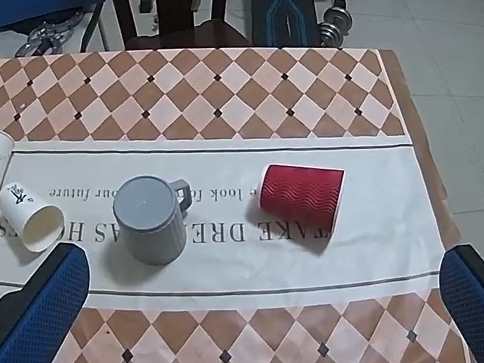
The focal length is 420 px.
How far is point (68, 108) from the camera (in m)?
0.68
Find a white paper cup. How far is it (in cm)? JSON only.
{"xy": [31, 216], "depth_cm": 47.5}
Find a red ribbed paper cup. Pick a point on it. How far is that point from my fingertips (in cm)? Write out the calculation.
Where the fingertips would meet: pixel (266, 244), depth ≈ 12.9 cm
Red ribbed paper cup: pixel (294, 194), depth ≈ 53.3 cm
Forward = object depth - fingertip depth = 53.3 - 12.9 = 40.4 cm
Right of the fingertips ≈ 4.0 cm
Down from the fingertips ≈ 4.9 cm
Distance = sqrt(forward^2 + right^2 + down^2) = sqrt(40.4^2 + 4.0^2 + 4.9^2) = 40.9 cm
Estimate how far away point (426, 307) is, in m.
0.50
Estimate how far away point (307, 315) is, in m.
0.49
